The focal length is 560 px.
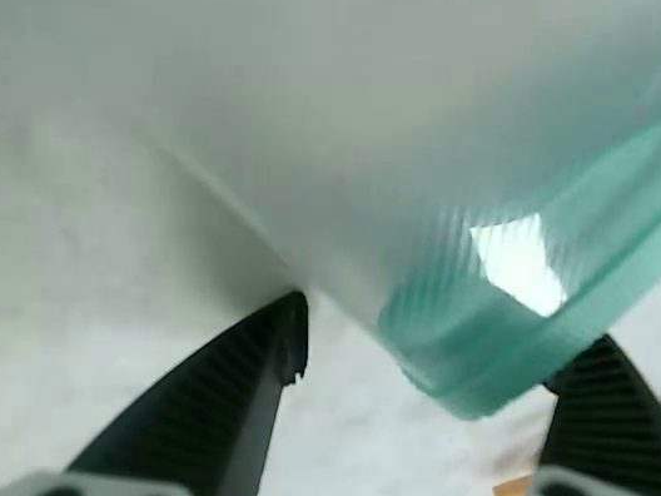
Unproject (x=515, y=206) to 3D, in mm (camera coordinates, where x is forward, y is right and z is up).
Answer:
(118, 39, 9)

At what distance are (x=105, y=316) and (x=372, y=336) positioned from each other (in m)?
0.057

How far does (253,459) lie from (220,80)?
6.9cm

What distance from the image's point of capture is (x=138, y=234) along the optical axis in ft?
0.374

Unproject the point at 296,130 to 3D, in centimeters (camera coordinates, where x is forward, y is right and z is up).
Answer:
(11.2, -0.7, 2.3)

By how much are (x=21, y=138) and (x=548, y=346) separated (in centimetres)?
10.5

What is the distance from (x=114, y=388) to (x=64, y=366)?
0.45 inches

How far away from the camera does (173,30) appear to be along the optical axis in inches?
4.02

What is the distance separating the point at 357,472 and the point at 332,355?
0.113ft

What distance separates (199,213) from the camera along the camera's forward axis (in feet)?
0.375

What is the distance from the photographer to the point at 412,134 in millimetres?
117

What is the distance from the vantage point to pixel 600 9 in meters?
0.110

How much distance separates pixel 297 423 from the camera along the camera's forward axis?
5.29 inches

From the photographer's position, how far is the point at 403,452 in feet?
0.463

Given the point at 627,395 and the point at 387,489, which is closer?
the point at 627,395

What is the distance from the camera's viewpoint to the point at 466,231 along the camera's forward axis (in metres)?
0.120

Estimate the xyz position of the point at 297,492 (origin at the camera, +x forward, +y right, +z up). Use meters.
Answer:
(0.141, -0.008, -0.061)

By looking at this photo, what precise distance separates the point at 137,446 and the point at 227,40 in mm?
71

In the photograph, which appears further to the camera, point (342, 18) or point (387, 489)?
point (387, 489)

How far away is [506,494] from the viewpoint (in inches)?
5.76
